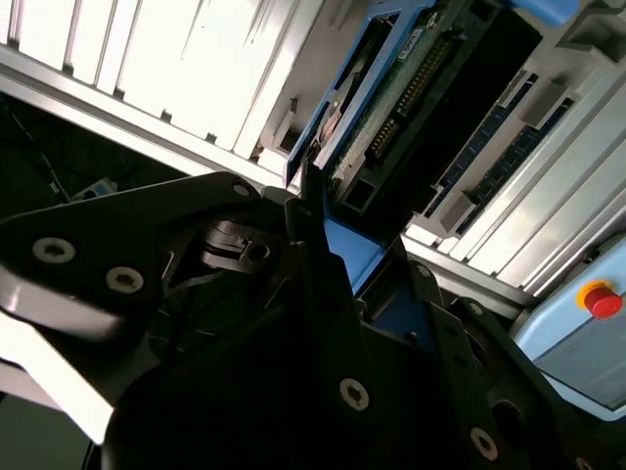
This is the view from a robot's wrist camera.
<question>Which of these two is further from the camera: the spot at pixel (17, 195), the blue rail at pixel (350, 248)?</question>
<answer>the spot at pixel (17, 195)</answer>
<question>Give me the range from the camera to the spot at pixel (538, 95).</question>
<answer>approximately 31.0 centimeters</answer>
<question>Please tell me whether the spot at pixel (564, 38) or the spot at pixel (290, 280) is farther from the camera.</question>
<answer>the spot at pixel (564, 38)</answer>
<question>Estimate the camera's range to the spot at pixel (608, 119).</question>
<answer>approximately 33.3 centimeters</answer>
